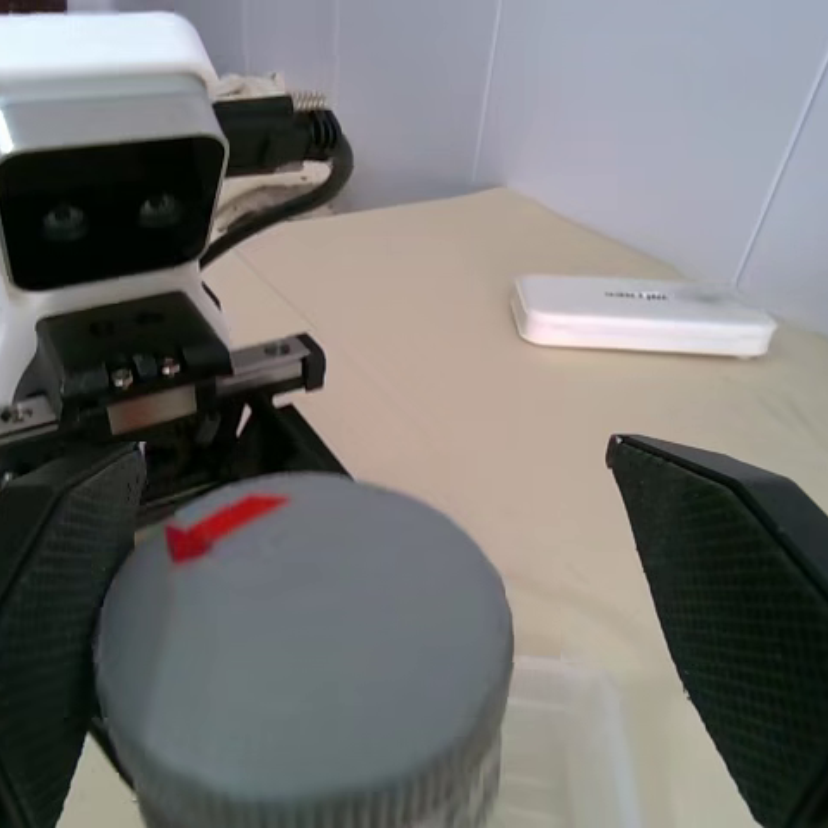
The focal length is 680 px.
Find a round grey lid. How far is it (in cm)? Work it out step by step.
Location: (292, 671)
Opposite edges: (95, 653), (511, 648)
Size in pixels = √((511 − 95)² + (653 − 648)²) = 416 px
Actual size ≈ 4.7 cm
Distance = focal length × actual size / size in pixels = 680 × 4.7 / 416 = 7.7 cm
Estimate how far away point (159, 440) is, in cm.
15.6
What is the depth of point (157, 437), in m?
0.154
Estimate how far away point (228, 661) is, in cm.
7.2
